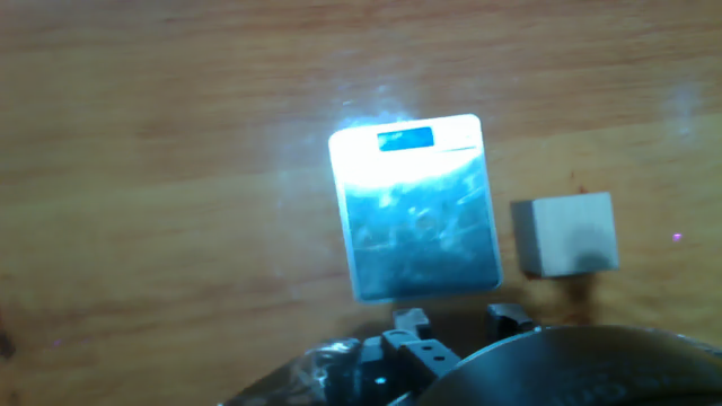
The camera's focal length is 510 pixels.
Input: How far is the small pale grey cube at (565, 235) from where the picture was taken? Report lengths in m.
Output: about 0.323 m
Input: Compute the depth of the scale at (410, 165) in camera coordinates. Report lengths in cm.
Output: about 36.1 cm
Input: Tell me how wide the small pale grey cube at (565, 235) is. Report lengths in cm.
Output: about 6.1 cm
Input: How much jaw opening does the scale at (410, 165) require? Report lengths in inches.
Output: about 4.1 in
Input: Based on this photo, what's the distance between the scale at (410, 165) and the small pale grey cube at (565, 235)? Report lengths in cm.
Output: about 11.3 cm
